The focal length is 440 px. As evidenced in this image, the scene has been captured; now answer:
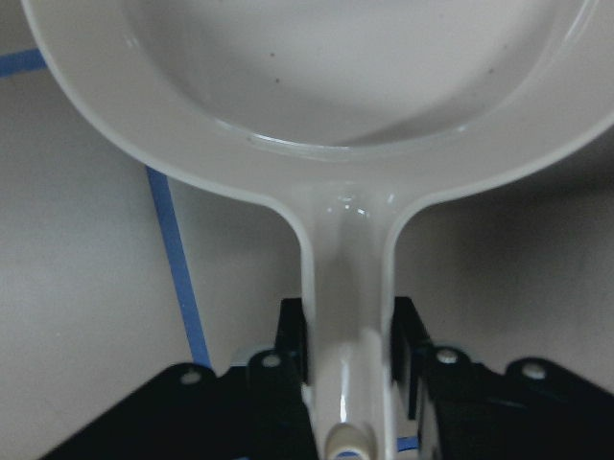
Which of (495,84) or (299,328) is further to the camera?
(495,84)

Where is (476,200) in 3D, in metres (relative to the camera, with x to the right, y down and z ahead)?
(0.084, -0.014, 0.226)

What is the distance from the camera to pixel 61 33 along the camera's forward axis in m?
0.147

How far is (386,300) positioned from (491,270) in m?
0.114

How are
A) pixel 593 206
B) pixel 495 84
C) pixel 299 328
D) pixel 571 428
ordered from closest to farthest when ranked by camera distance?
pixel 571 428, pixel 299 328, pixel 495 84, pixel 593 206

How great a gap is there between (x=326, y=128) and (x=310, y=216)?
48 millimetres

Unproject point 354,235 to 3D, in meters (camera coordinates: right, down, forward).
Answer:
(0.014, 0.002, 0.148)

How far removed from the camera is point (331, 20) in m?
0.173

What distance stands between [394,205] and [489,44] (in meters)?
0.079

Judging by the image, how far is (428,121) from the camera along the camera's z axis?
0.176 meters

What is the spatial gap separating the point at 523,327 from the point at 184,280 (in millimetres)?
183

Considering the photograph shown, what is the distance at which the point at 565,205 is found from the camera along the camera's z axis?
22.3 cm

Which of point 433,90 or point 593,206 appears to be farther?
point 593,206

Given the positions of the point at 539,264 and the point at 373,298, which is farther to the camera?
the point at 539,264

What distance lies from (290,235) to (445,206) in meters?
0.081

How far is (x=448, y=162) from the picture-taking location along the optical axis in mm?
159

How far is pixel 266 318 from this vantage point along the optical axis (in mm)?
241

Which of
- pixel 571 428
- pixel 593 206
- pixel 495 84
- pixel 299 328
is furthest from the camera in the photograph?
pixel 593 206

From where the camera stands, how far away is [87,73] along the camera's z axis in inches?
5.90

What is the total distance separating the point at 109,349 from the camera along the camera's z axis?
0.251 metres

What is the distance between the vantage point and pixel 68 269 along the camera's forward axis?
0.804ft

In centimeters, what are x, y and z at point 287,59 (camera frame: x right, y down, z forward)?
(-1.0, -6.8, 17.7)

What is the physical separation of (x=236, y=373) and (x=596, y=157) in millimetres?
206
